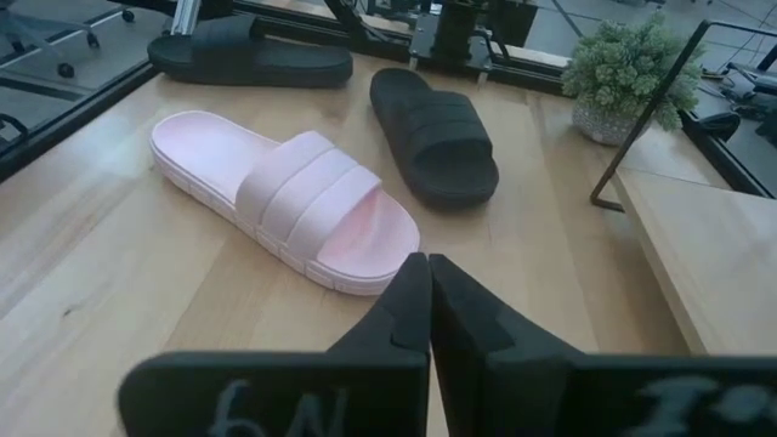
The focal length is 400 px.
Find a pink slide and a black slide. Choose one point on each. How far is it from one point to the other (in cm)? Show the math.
Pink slide: pixel (295, 193), depth ~ 26.6 cm
Black slide: pixel (435, 132), depth ~ 35.9 cm
Offset across the image ~ 12.1 cm
Depth offset = 35.9 - 26.6 = 9.3 cm
Distance = sqrt(offset across the image**2 + depth offset**2) = sqrt(12.1**2 + 9.3**2) = 15.3 cm
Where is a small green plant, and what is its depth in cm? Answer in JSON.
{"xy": [624, 58], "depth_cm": 41.8}
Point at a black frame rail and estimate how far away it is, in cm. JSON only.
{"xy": [605, 204], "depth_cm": 40.4}
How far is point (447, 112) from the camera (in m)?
0.376
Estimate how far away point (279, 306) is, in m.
0.268
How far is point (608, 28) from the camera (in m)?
0.440
